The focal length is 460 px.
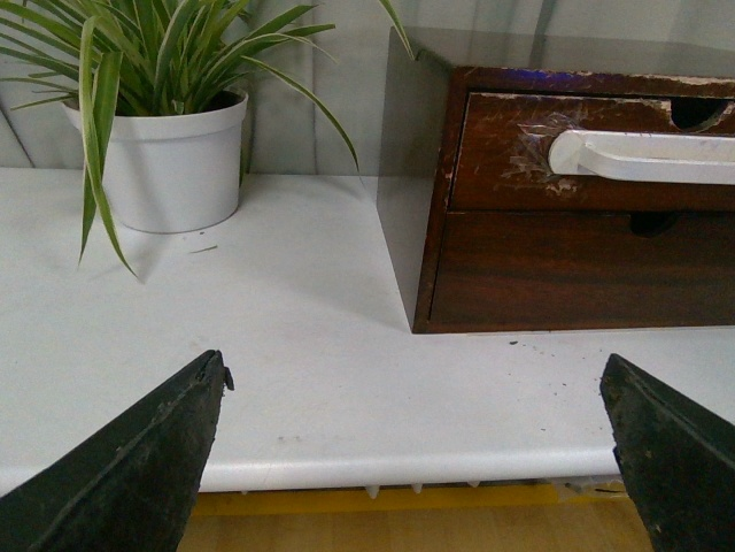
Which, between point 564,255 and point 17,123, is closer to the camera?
point 564,255

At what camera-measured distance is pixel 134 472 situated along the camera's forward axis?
6.9 cm

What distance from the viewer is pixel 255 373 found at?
34.0 centimetres

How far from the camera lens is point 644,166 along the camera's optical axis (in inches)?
11.04

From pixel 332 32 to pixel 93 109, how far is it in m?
0.31

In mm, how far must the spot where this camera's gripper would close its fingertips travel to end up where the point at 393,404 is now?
231

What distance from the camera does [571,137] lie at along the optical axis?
294 mm

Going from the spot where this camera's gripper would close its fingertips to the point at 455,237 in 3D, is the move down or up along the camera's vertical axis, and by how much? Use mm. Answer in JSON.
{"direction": "up", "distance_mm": 54}

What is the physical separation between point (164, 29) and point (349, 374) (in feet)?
1.20

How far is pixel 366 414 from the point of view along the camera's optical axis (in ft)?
1.03

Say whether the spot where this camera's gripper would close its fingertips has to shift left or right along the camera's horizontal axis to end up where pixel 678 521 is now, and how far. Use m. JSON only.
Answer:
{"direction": "right", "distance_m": 0.045}

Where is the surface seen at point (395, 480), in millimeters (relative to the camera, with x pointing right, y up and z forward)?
(18, -124, 286)

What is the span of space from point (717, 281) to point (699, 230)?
6.3cm

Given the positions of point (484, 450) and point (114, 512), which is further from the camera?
point (484, 450)

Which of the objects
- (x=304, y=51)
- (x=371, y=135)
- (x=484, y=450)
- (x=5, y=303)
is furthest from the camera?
(x=371, y=135)

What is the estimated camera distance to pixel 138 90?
0.44 metres

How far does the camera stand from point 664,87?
0.29 m

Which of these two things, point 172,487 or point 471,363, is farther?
point 471,363

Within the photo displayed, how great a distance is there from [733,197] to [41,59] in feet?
2.00

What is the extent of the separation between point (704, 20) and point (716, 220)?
1.351ft

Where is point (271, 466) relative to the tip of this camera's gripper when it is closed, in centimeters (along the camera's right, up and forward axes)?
(-6.7, -9.0, 17.5)

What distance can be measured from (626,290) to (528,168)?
152 mm

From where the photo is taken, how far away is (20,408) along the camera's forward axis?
300 millimetres

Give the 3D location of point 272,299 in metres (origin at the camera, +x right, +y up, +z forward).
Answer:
(-0.087, -0.016, 0.419)

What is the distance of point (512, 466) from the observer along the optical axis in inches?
11.51

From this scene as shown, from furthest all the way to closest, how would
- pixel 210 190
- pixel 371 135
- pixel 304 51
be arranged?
pixel 371 135 > pixel 304 51 > pixel 210 190

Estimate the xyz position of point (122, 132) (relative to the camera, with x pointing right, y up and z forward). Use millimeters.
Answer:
(-224, 137, 415)
